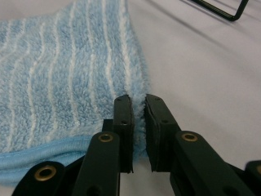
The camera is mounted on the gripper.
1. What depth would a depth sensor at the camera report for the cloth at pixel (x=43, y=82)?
Depth: 12.2 centimetres.
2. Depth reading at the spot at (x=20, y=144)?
I'd say 9.6 centimetres.
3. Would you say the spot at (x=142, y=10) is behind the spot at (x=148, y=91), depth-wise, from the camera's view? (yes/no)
Yes.
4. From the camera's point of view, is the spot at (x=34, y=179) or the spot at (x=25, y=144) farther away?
The spot at (x=25, y=144) is deeper.
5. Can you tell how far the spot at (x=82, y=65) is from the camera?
It's 12.8 centimetres away.
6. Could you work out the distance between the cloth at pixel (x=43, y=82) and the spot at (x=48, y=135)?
Roughly 4.4 centimetres in a straight line.
